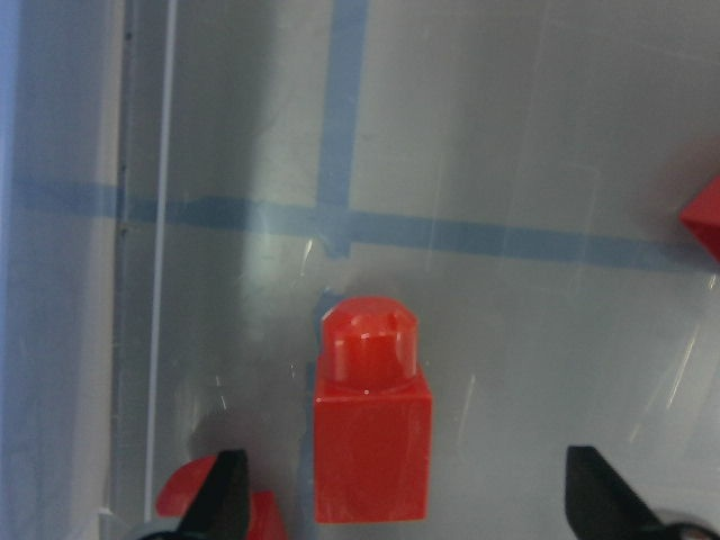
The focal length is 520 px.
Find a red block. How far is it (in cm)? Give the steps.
Location: (371, 451)
Edges: (313, 410), (432, 410)
Apparent size = 432 - 313 = 119 px
Physical size: about 3.0 cm
Distance = focal length * physical size / apparent size = 520 * 3.0 / 119 = 13.1 cm
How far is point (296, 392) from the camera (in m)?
0.170
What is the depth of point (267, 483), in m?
0.176
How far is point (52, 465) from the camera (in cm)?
15.2
